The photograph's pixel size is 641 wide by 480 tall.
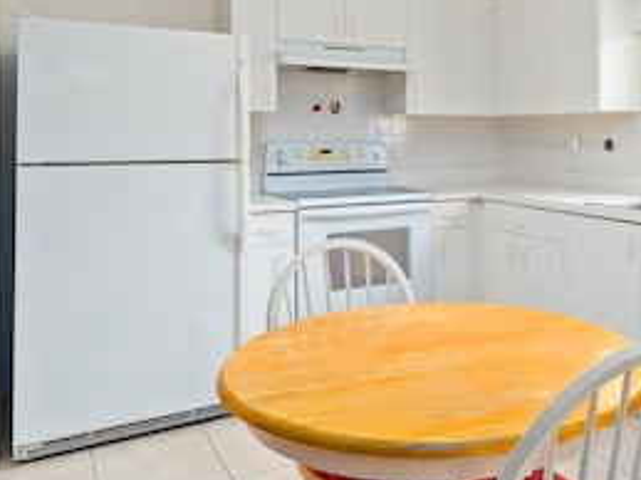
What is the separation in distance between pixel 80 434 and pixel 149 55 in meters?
1.51

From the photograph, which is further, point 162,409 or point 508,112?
point 508,112

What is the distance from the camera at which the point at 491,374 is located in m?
1.44

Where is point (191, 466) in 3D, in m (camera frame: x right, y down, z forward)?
(-0.43, 0.81, 2.91)

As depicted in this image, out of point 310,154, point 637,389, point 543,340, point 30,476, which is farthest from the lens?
point 310,154

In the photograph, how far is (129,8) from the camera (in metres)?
3.66

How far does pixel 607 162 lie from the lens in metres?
3.61

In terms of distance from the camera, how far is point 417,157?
169 inches

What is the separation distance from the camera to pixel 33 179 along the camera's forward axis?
2.93 m

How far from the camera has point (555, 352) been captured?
60.3 inches

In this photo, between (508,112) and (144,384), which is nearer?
(144,384)

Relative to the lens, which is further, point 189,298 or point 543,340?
point 189,298

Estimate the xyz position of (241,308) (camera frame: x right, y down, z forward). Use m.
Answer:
(-0.30, 0.27, 3.24)

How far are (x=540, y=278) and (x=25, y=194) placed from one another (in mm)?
2202

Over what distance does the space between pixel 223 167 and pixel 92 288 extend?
0.67 metres

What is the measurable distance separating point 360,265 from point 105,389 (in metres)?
1.15

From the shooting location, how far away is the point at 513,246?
11.3 feet

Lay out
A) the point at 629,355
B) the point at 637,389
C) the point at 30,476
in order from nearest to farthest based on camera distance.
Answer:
the point at 629,355
the point at 637,389
the point at 30,476

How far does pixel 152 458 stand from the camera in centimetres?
301

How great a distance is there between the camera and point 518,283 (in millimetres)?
3426

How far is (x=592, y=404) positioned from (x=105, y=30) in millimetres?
2505

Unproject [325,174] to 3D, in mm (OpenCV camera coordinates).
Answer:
(53, -384, 4011)

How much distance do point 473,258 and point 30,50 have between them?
228 cm
